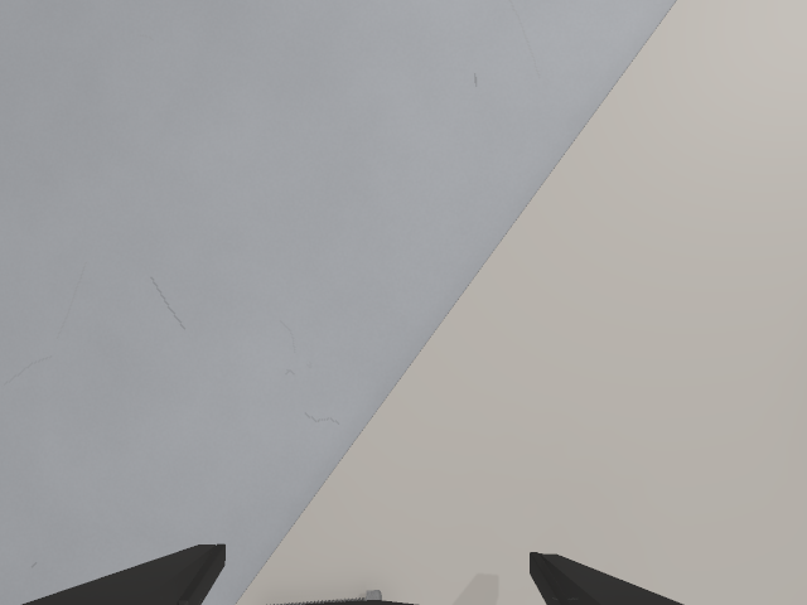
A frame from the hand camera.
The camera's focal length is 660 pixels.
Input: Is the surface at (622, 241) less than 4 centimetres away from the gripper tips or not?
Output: no
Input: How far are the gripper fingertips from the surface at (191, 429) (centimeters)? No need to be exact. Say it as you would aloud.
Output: six centimetres
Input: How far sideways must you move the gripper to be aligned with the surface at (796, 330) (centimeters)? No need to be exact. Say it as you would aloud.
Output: eleven centimetres to the right
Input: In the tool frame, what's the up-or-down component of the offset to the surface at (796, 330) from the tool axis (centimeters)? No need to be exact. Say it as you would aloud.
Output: five centimetres up
